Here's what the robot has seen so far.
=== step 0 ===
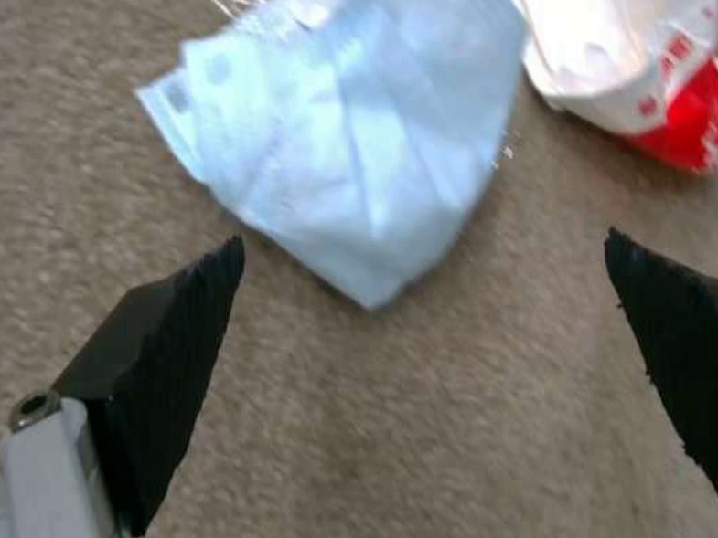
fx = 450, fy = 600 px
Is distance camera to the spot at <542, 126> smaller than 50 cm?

Yep

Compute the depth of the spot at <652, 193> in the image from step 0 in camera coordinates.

I'd say 20 cm.

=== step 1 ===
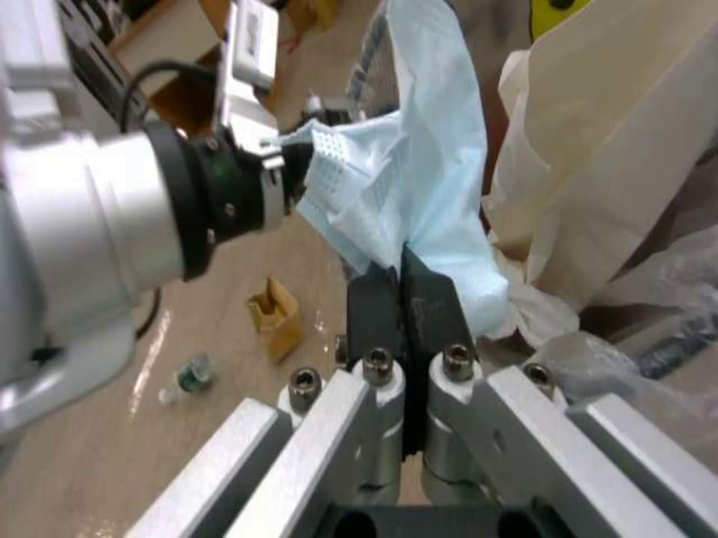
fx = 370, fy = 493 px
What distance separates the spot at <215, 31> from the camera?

Roughly 128 cm.

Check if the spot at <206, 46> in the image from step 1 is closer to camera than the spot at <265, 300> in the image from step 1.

Nope

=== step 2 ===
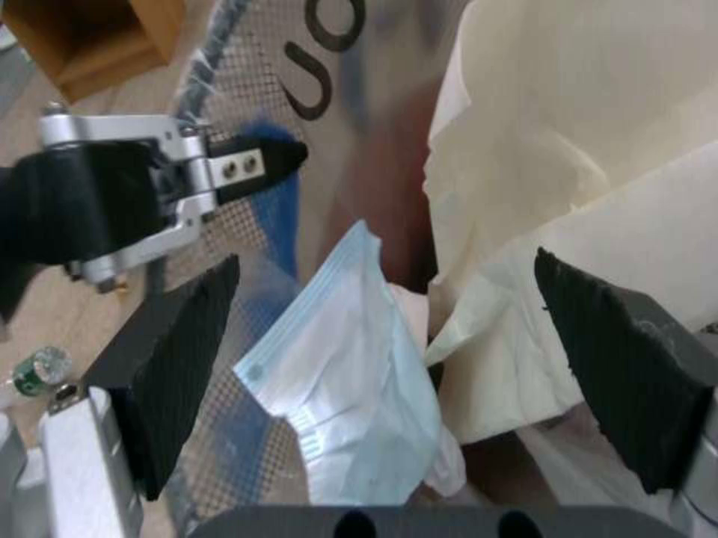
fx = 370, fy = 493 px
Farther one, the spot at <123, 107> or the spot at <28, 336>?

Looks like the spot at <123, 107>.

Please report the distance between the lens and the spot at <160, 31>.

Around 123 cm.

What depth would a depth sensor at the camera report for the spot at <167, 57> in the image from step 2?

Roughly 125 cm from the viewpoint.

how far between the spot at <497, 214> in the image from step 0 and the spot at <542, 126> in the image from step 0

My estimate is 4 cm.

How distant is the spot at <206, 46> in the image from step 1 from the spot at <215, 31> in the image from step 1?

Close to 6 cm.

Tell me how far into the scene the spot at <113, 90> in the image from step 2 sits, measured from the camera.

It's 127 cm away.

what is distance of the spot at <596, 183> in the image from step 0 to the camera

It's about 20 cm away.

